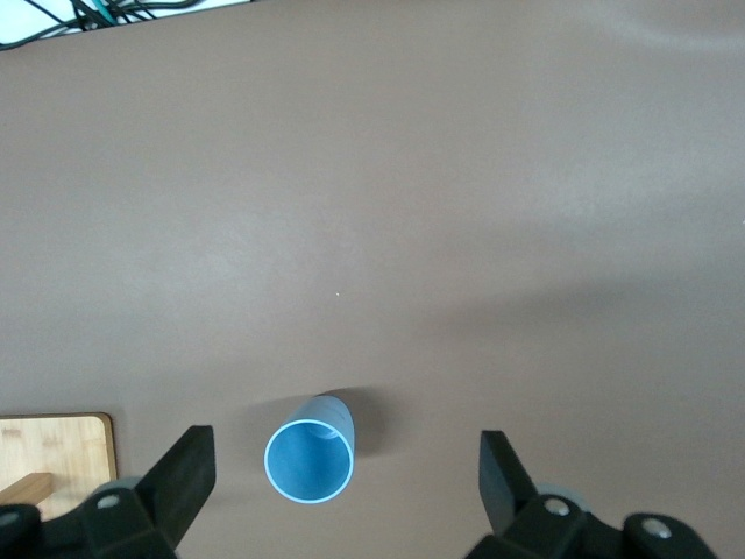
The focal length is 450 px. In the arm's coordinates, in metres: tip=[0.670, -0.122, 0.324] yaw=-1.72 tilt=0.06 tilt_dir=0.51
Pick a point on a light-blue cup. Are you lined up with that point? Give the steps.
Light-blue cup: pixel (309, 457)
Where the gripper would land: (378, 329)
Gap right in the image ≈ -0.074 m
Gap up in the image ≈ -0.131 m
Image right, in the arm's axes = (cos(yaw), sin(yaw)) = (cos(-1.72), sin(-1.72)) = (-0.149, -0.989)
Image up, in the arm's axes = (-sin(yaw), cos(yaw)) = (0.989, -0.149)
Move = gap right × image right + gap up × image up = -0.074 × (-0.149, -0.989) + (-0.131) × (0.989, -0.149) = (-0.119, 0.093) m
Goal = tip + move = (0.670, -0.122) + (-0.119, 0.093) = (0.551, -0.029) m
Length of the move = √((-0.119)² + 0.093²) = 0.151 m
Lined up (within 0.02 m)? 0.151 ≥ 0.02, so no
